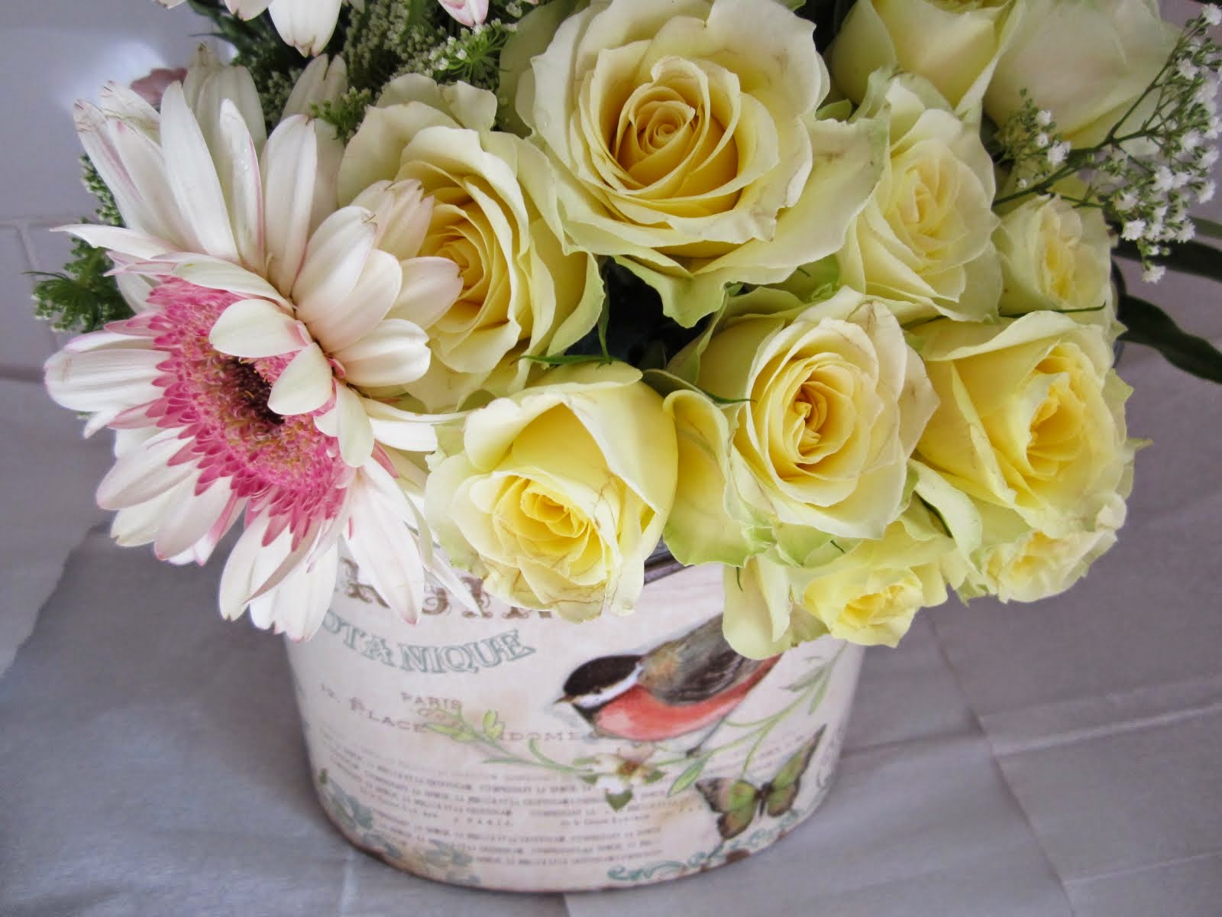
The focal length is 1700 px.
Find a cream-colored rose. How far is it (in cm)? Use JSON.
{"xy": [474, 238], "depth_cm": 31.3}
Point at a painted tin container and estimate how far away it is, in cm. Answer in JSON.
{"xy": [562, 737], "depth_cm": 39.1}
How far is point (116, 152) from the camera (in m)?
0.314
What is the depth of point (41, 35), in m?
0.533
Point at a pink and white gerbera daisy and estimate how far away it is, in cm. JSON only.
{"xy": [257, 351], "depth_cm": 29.6}
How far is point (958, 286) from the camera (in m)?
0.319
